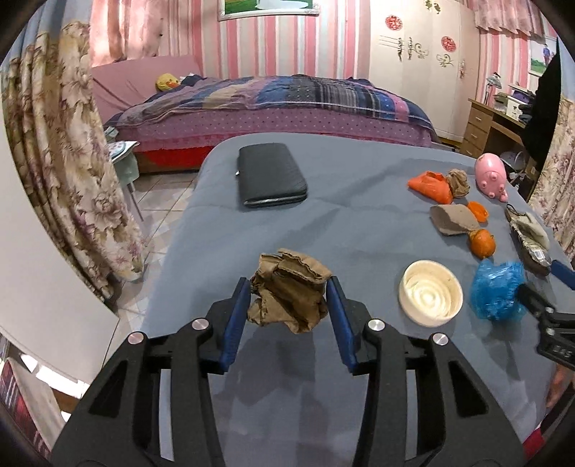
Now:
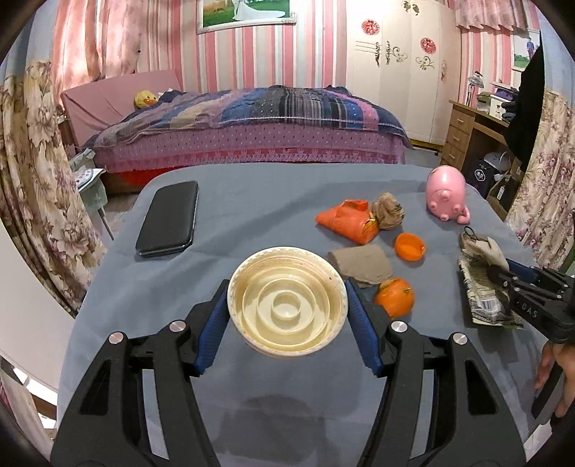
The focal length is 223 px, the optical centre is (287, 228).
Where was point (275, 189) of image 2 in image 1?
[362, 157]
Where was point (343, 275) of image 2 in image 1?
[451, 222]
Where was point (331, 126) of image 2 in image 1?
[365, 114]
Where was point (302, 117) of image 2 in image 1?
[338, 104]
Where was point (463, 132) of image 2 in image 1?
[480, 130]
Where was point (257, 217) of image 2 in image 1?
[362, 176]
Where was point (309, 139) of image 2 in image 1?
[344, 125]
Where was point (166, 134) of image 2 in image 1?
[198, 113]
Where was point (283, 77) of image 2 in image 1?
[304, 67]
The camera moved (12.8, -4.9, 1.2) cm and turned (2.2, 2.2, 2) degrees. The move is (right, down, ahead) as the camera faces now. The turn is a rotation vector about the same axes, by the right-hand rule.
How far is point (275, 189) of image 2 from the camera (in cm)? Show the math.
Same point in image 1: (362, 157)
Lens distortion: too large to triangulate
Depth by eye ≈ 34.1 cm
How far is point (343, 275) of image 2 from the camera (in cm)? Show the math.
Same point in image 1: (451, 222)
Lens distortion: too large to triangulate
Depth by eye ≈ 19.8 cm
